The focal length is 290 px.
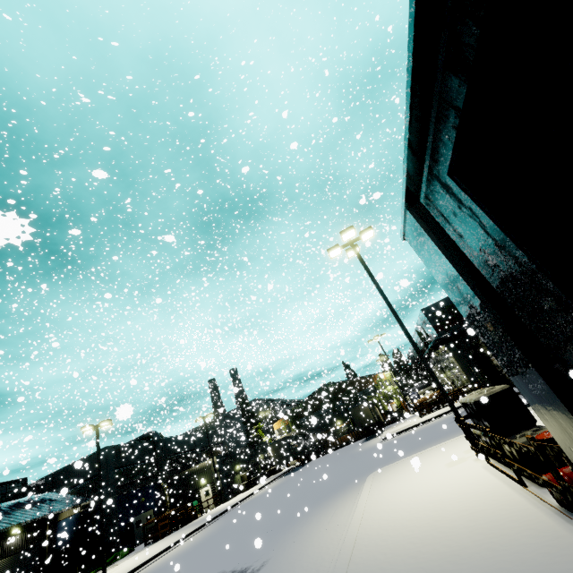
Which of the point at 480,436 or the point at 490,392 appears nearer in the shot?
the point at 490,392

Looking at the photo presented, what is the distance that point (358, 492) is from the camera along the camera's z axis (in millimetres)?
12969

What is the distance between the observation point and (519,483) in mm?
6301

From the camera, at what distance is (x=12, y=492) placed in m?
31.5

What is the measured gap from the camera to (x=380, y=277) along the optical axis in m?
7.31

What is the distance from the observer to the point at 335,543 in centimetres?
840

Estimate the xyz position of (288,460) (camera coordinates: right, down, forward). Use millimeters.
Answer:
(295, 22926, 37719)

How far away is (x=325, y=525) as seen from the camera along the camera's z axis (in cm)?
1041

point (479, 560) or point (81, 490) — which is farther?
point (81, 490)

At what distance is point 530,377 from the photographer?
3.44m

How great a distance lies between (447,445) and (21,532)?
40426 millimetres

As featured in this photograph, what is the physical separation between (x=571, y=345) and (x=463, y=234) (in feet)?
5.28

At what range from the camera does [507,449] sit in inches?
267

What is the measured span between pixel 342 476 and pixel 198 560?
946 centimetres

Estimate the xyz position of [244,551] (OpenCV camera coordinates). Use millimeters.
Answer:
(-1684, 10735, 11586)

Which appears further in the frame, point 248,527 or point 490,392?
point 248,527

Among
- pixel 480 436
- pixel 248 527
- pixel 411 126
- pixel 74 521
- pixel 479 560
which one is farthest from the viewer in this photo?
pixel 74 521

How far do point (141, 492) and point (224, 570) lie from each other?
30.7 metres

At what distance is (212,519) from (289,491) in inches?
311

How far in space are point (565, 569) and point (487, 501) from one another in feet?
9.78

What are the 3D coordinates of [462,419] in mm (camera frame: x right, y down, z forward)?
(5464, 4129, 8898)

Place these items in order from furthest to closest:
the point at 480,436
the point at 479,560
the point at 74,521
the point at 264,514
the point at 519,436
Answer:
the point at 74,521 → the point at 264,514 → the point at 480,436 → the point at 519,436 → the point at 479,560

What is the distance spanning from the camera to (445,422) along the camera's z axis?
898 inches
